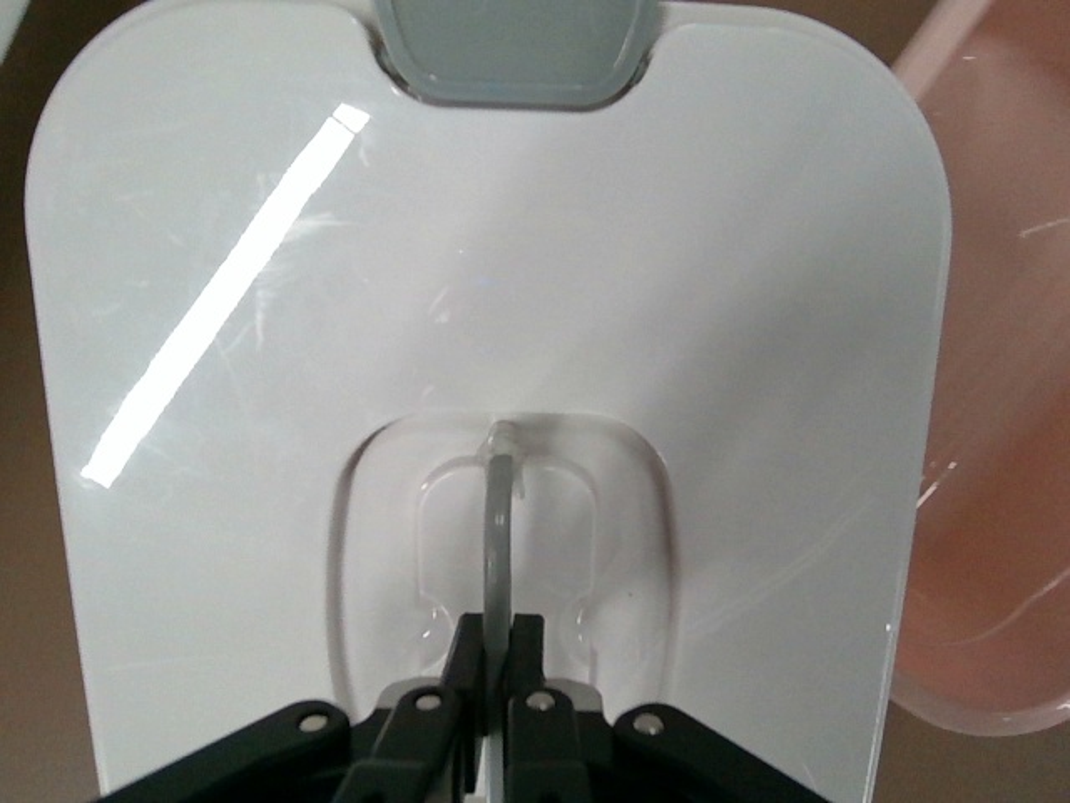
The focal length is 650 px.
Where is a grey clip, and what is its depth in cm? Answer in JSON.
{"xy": [559, 54], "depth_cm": 14.5}
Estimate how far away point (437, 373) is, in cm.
17.2
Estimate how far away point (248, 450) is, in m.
0.170
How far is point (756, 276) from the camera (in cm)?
16.4
